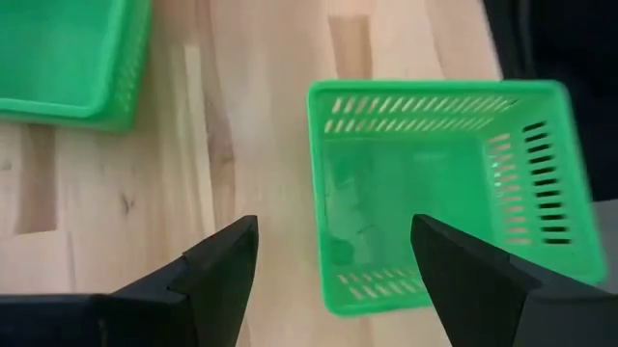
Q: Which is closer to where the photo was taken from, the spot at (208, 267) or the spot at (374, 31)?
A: The spot at (208, 267) is in front.
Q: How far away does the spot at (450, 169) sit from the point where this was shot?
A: About 239 millimeters from the camera.
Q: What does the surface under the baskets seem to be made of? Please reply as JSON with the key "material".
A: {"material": "wood"}
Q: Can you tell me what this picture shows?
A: Two green baskets, one only partly in view, sit on a pale wooden surface, with the dark fingers of a gripper reaching in from the bottom edge.
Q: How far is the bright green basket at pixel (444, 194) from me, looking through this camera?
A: Close to 235 millimeters.
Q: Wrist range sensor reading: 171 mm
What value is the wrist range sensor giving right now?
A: The wrist range sensor reads 171 mm.
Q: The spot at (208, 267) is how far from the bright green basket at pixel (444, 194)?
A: Estimated: 209 millimeters.
